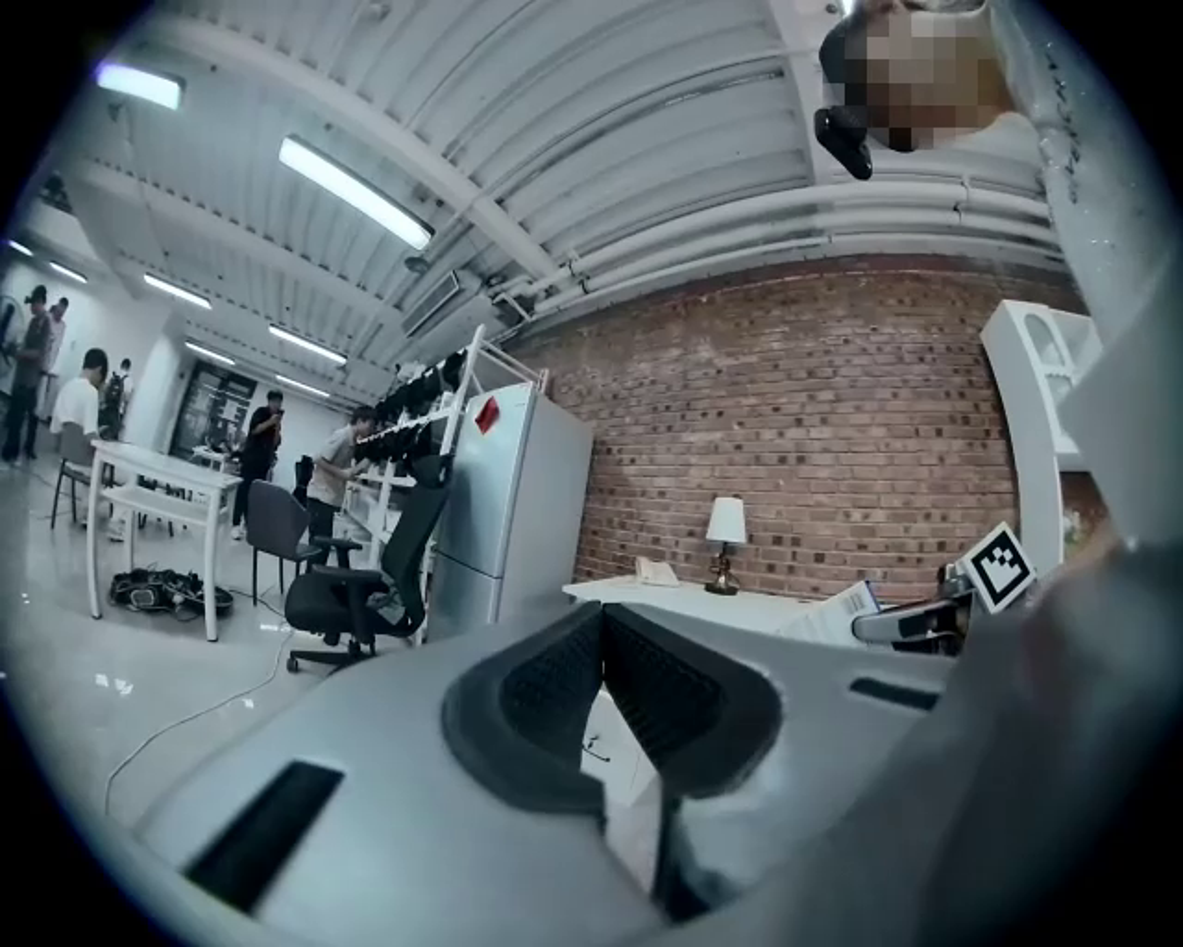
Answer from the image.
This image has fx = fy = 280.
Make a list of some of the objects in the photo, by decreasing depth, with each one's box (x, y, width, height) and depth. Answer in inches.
- white metal rack: [342, 326, 207, 251]; 81.1 in
- silver refrigerator: [429, 383, 164, 251]; 42.3 in
- white table lamp: [704, 498, 43, 98]; 40.2 in
- white table: [564, 575, 253, 59]; 29.6 in

